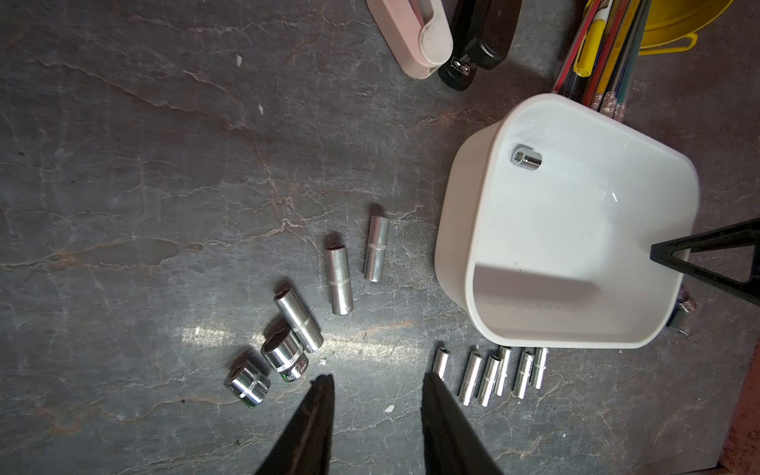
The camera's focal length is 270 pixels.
Before approaching the pink stapler @ x=413, y=22, the arm must first move 2 centimetres right and 13 centimetres up.
For the fingers to line up with the long socket @ x=336, y=256, the hand should shift 3 centimetres left.
The chrome socket @ x=297, y=315 is located 11 centimetres from the end effector's fingertips.
Along the tool axis, the pink stapler @ x=413, y=22 sits beyond the tool tip by 16 centimetres.
To be level with the long socket @ x=336, y=256, the gripper must still advance 11 centimetres.
